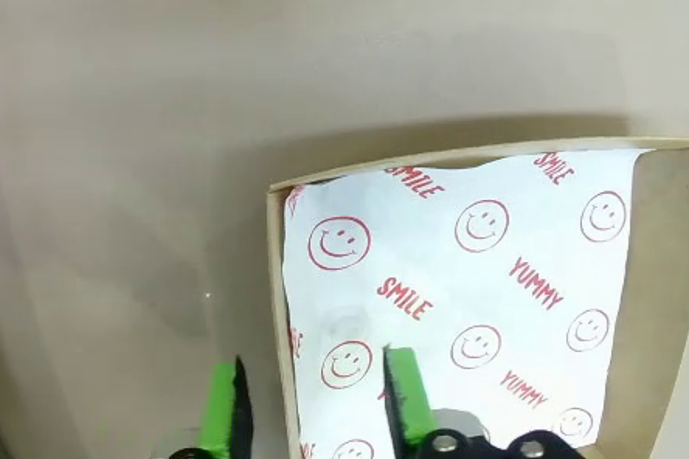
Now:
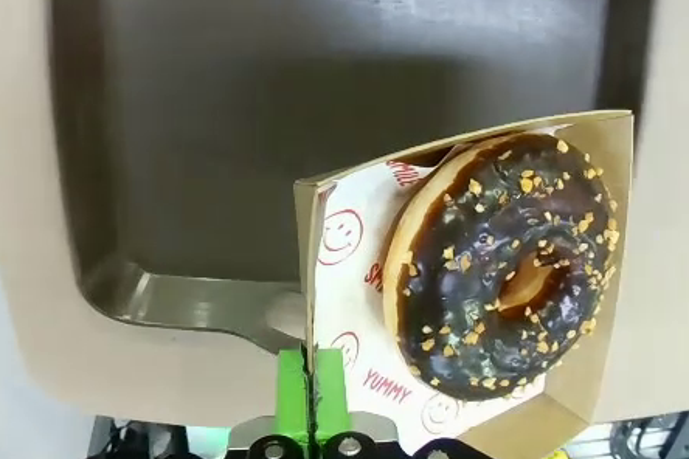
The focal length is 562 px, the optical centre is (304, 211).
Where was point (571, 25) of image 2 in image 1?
out of view
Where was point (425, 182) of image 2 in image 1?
moved
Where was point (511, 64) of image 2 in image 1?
out of view
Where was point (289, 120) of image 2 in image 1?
out of view
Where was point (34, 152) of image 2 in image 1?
out of view
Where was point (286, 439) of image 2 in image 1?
on the gripper
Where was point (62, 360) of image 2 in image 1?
out of view
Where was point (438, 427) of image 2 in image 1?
out of view
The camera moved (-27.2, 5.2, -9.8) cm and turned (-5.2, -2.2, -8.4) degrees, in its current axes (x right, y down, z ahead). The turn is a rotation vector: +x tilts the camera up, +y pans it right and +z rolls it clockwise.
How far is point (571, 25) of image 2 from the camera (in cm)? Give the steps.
Match in image 1: out of view, so can't triangulate
Depth by eye ≈ 24.9 cm
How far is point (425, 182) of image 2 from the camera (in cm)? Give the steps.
Match in image 1: it moved, so can't triangulate
Depth by eye ≈ 15.8 cm
